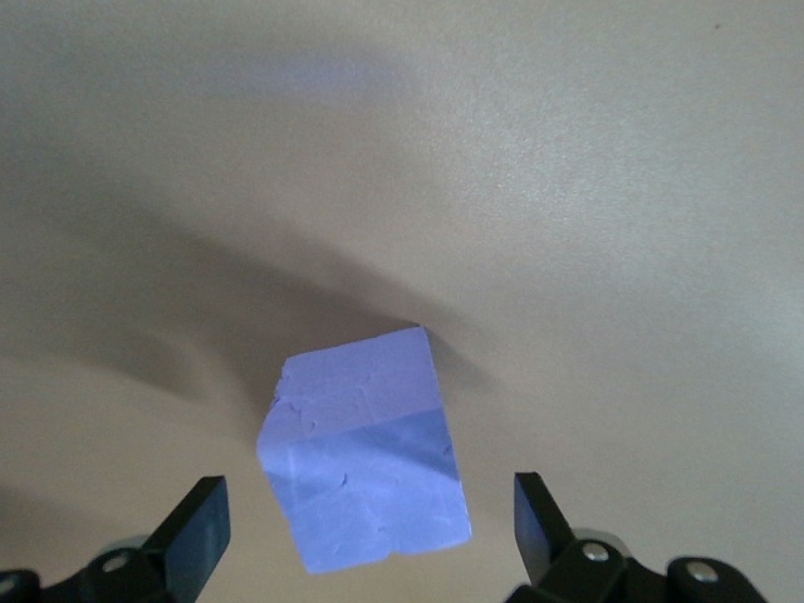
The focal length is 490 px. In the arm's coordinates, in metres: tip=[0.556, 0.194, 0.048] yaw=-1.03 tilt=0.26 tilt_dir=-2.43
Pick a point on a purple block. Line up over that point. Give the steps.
Purple block: at (356, 455)
Where the gripper would land: (372, 480)
Offset right in the picture ≈ -0.004 m
Offset up in the picture ≈ 0.016 m
Picture right, in the arm's axes = (cos(yaw), sin(yaw)) = (cos(-1.03), sin(-1.03)) = (0.515, -0.857)
Picture up, in the arm's axes = (-sin(yaw), cos(yaw)) = (0.857, 0.515)
Move = offset right × picture right + offset up × picture up = -0.004 × (0.515, -0.857) + 0.016 × (0.857, 0.515) = (0.012, 0.012) m
Target = tip + move = (0.556, 0.194) + (0.012, 0.012) = (0.568, 0.206) m
Distance to move = √(0.012² + 0.012²) = 0.017 m
Lined up before the move (within 0.02 m)? 0.017 < 0.02, so yes
